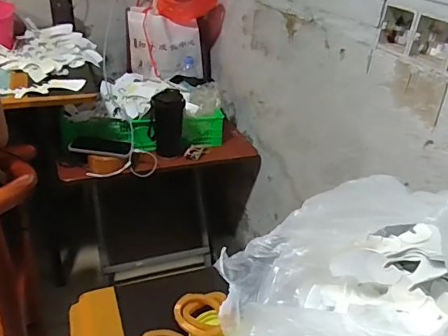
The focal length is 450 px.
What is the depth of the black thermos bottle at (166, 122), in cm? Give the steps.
Opposite edges: (167, 88), (169, 157)
Physical size ≈ 19.7 cm
Size in the image = √((169 - 167)² + (157 - 88)²) = 69 px
Depth = focal length × physical size / size in the image = 450 × 19.7 / 69 = 128.5 cm
